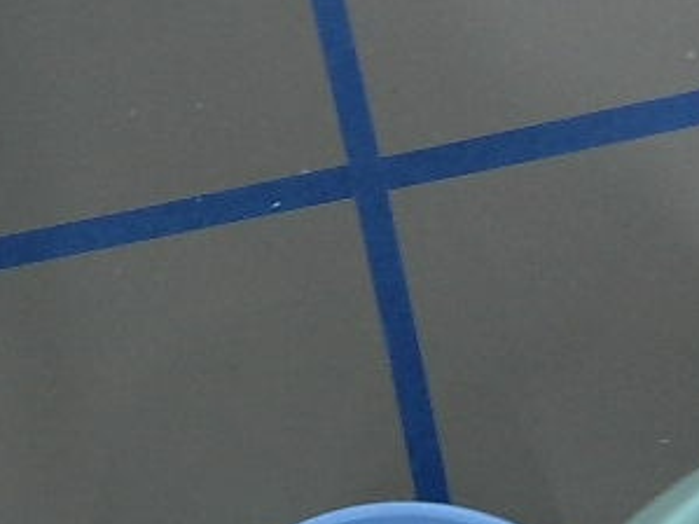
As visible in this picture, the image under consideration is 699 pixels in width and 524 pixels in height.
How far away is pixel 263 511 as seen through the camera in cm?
31.7

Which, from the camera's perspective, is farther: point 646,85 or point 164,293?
point 164,293

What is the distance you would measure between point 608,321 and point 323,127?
99mm

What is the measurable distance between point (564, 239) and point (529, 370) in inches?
1.52

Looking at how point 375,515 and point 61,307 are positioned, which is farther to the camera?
point 61,307

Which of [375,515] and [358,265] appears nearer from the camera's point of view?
[375,515]

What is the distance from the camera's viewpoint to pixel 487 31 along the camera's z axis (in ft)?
1.015

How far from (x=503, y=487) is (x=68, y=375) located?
133mm

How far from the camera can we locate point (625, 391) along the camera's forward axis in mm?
302

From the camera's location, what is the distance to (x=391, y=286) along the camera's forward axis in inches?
12.30

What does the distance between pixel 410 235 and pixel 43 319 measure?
0.113 meters

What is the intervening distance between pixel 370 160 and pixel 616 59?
0.075m

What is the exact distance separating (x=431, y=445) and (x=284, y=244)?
0.238 feet

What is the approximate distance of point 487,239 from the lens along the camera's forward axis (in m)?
0.309

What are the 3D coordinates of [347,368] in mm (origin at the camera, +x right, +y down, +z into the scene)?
(-1, 31, 314)

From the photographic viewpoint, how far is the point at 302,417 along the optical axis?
0.316 metres

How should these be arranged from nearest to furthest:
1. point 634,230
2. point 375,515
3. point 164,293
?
point 375,515 → point 634,230 → point 164,293

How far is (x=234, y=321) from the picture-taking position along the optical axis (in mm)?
319

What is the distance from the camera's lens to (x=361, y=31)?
315 millimetres

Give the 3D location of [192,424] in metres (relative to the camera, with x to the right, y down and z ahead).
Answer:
(-0.046, 0.048, 0.321)

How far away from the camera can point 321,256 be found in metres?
0.316

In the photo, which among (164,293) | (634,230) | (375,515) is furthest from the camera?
(164,293)

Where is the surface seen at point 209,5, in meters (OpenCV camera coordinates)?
(-0.041, -0.076, 0.322)
